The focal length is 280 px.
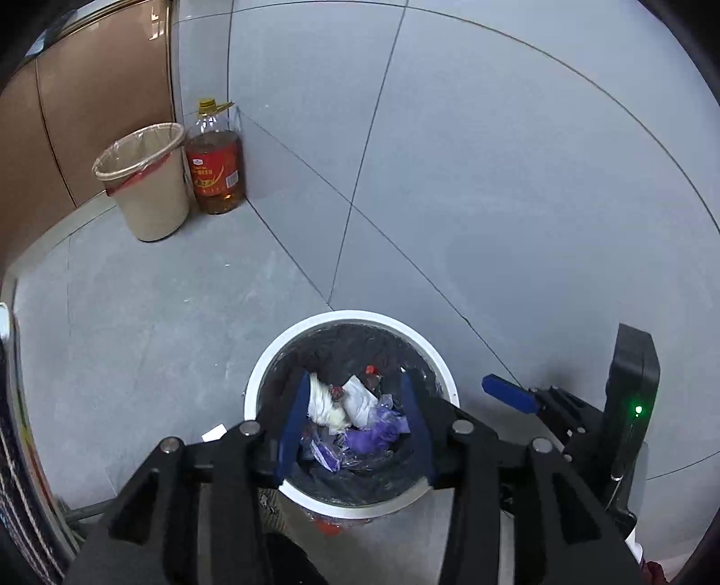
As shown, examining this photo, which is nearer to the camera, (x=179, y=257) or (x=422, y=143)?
(x=422, y=143)

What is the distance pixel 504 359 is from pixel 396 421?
174mm

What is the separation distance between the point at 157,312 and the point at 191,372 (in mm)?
189

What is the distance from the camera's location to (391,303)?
0.455 metres

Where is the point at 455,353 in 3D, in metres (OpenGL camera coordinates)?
(0.145, -0.074, -0.383)

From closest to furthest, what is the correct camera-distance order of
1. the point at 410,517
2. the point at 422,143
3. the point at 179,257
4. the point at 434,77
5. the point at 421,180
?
1. the point at 434,77
2. the point at 422,143
3. the point at 421,180
4. the point at 410,517
5. the point at 179,257

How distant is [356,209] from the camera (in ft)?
1.327

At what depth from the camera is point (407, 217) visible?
0.330 m

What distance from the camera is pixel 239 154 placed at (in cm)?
66.5

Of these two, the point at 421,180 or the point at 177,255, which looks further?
the point at 177,255

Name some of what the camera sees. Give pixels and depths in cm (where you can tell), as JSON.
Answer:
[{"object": "small white scrap", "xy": [214, 433]}, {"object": "large oil bottle", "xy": [216, 167], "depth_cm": 61.3}, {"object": "white round trash bin", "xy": [270, 356], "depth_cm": 29.4}, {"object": "beige bin", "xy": [149, 180], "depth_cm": 47.5}]

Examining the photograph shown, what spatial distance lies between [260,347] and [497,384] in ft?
1.615

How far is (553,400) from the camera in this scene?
171 mm

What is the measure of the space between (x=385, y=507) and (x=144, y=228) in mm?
840

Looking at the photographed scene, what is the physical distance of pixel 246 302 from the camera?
622 mm

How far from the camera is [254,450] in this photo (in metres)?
0.072

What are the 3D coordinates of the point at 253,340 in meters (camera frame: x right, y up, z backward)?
(-0.228, -0.083, -0.577)

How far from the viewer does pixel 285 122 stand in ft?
1.391
